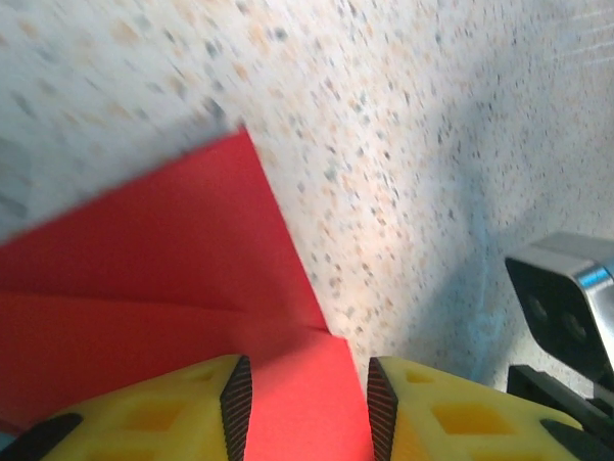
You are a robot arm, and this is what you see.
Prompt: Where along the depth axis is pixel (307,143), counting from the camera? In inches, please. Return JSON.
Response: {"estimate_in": 4.3}

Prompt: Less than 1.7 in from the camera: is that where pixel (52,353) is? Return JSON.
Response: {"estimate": false}

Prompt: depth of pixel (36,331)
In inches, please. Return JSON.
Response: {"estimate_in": 2.7}

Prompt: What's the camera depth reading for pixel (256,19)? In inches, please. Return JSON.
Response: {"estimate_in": 3.7}

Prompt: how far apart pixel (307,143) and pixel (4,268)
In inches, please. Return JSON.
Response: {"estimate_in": 2.9}

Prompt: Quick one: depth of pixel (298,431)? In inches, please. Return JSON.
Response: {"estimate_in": 4.5}

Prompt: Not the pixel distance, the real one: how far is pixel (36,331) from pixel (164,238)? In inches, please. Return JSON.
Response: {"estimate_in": 1.1}

